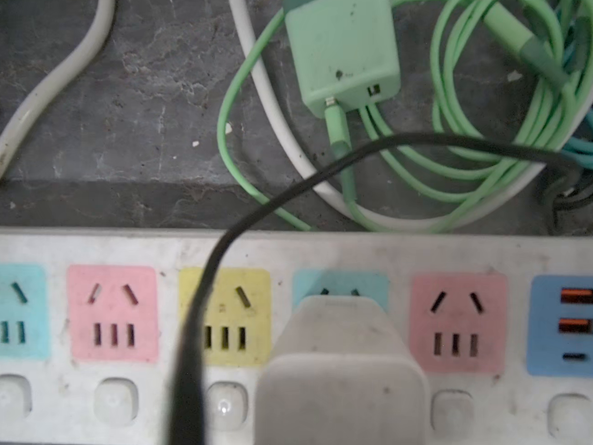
For this image, determine the depth of the power strip at column 528, row 321. Answer in a sentence. Seen from the camera, the power strip at column 528, row 321 lies at a depth of 10.7 centimetres.
Could you estimate how far the free pink socket at column 110, row 294 is from the camera? Answer in a sentence. The free pink socket at column 110, row 294 has a depth from the camera of 11.1 centimetres.
How wide is the free pink socket at column 110, row 294 from the gripper's point of view? Answer in a sentence. Edge to edge, the free pink socket at column 110, row 294 spans 3.3 centimetres.
Checking: how far is the free pink socket at column 110, row 294 from the power strip at column 528, row 321? Answer in a sentence. The actual distance between the free pink socket at column 110, row 294 and the power strip at column 528, row 321 is close to 15.0 centimetres.
